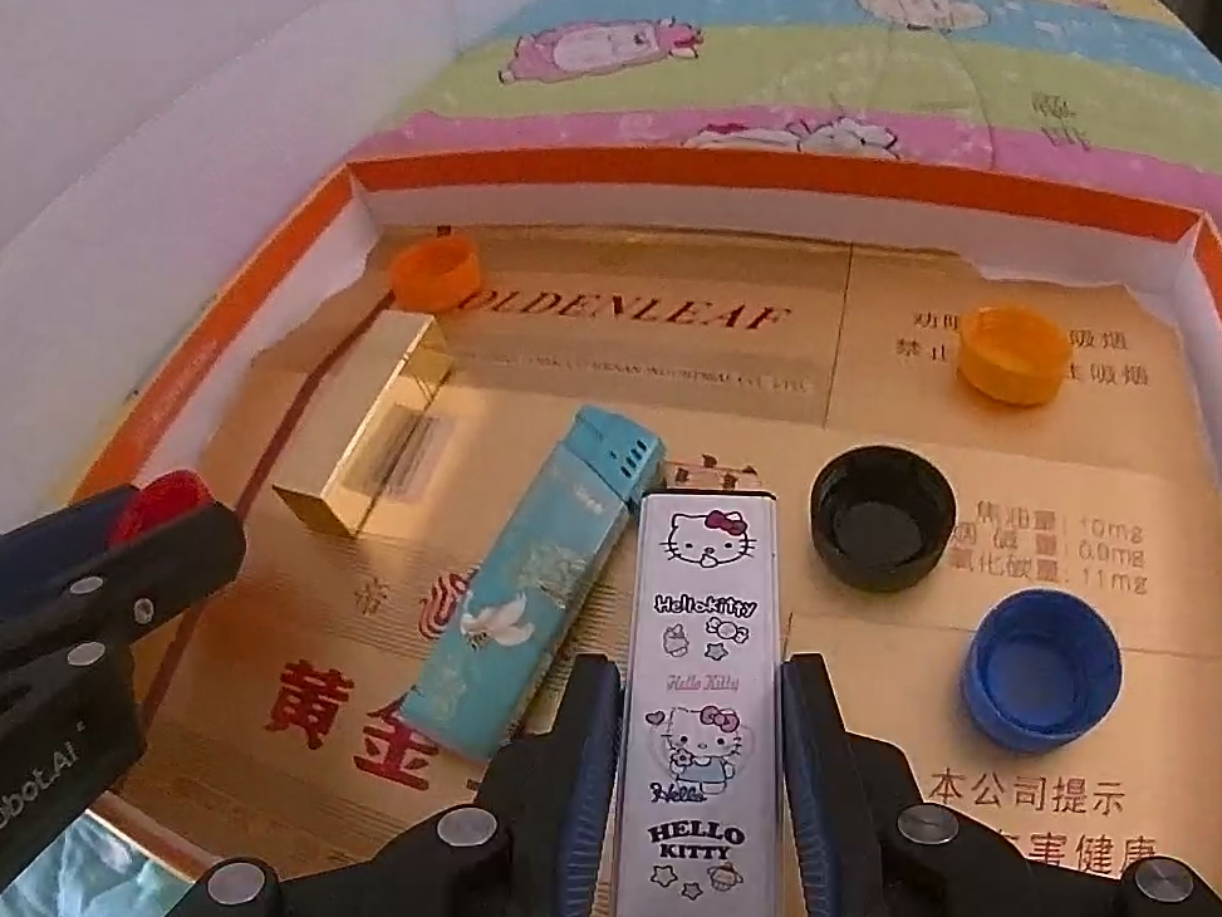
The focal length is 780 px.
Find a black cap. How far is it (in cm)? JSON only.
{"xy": [879, 516], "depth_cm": 16.5}
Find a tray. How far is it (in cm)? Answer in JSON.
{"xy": [783, 177], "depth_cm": 22.8}
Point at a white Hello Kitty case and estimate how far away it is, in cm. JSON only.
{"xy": [703, 699], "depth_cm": 11.8}
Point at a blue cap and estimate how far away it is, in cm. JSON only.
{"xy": [1043, 667], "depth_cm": 14.2}
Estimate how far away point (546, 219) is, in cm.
25.7
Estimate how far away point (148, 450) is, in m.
0.183
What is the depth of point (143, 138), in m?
0.232
